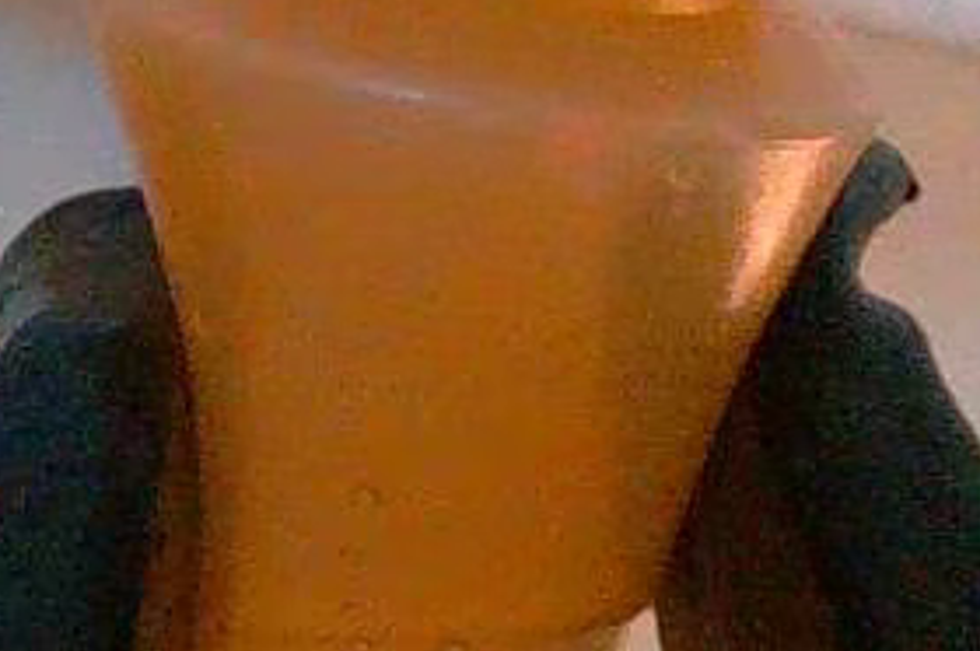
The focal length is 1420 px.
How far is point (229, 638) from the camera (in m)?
0.084
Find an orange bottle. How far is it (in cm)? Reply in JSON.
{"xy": [495, 120], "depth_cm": 6.1}
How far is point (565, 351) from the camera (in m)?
0.068
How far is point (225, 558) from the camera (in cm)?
8.0
